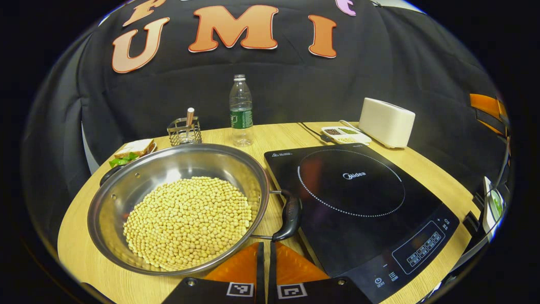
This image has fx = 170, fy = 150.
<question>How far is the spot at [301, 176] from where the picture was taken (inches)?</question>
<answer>10.1</answer>
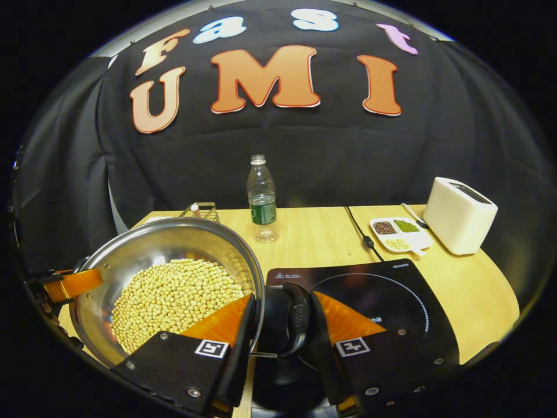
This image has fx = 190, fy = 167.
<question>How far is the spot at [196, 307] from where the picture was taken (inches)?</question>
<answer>7.1</answer>
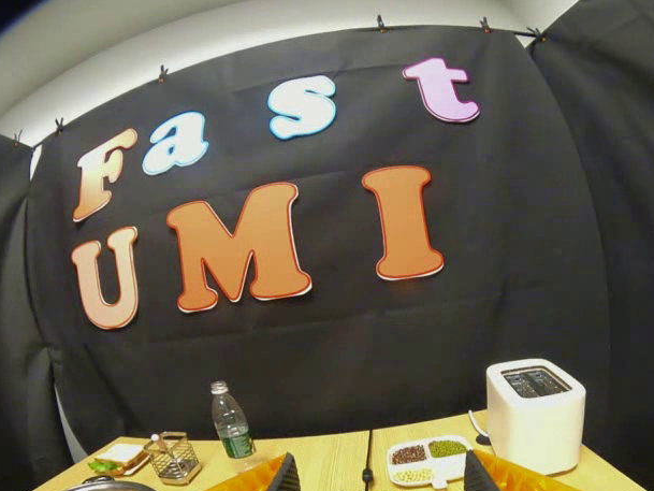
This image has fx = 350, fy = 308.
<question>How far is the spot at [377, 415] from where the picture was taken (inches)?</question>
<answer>31.6</answer>
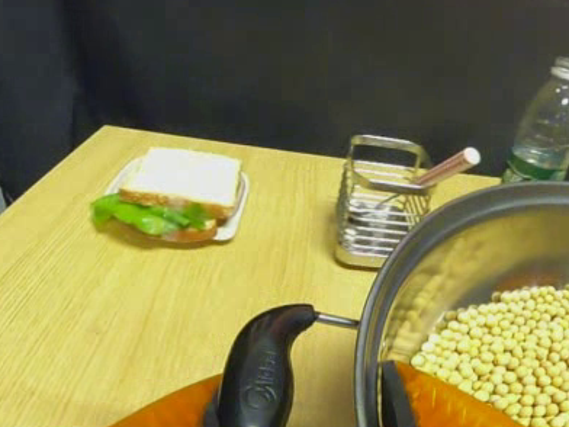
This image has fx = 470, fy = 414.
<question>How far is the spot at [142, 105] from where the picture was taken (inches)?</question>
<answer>29.2</answer>
